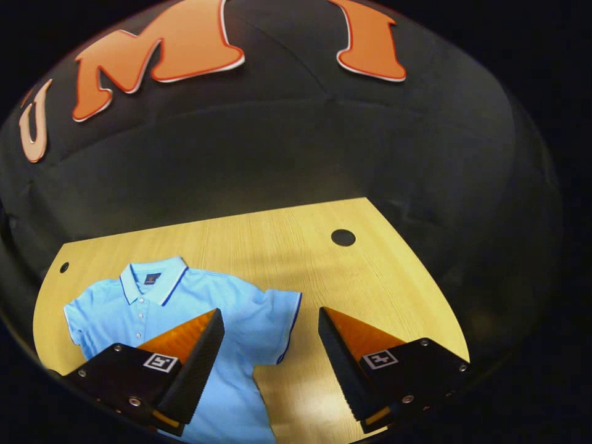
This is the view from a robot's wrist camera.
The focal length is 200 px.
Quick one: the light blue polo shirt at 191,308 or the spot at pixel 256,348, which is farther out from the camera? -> the light blue polo shirt at 191,308
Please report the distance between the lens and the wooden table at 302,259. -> about 368 millimeters
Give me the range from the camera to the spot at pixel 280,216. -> about 474 millimeters
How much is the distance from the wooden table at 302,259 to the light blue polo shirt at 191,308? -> about 225 millimeters
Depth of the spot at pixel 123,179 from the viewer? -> about 296 millimeters
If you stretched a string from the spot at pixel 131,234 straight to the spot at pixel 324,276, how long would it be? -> about 516 millimeters
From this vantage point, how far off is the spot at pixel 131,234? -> about 409 millimeters
